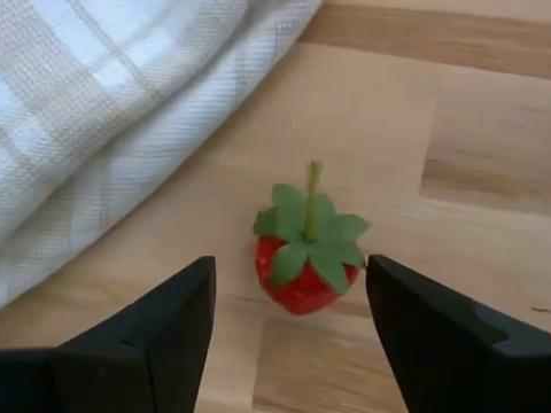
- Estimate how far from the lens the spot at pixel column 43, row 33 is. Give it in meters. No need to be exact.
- Close to 0.10 m.
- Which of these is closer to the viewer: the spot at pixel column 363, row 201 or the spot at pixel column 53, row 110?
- The closer one is the spot at pixel column 53, row 110.
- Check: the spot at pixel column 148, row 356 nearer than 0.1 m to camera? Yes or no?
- Yes.
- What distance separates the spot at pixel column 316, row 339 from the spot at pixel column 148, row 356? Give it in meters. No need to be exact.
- I'd say 0.09 m.
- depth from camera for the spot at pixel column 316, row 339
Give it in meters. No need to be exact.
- The depth is 0.14 m.
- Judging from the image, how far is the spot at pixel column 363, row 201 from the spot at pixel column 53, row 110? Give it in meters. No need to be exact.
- Straight line: 0.10 m.
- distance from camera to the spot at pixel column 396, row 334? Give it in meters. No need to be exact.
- That's 0.09 m.
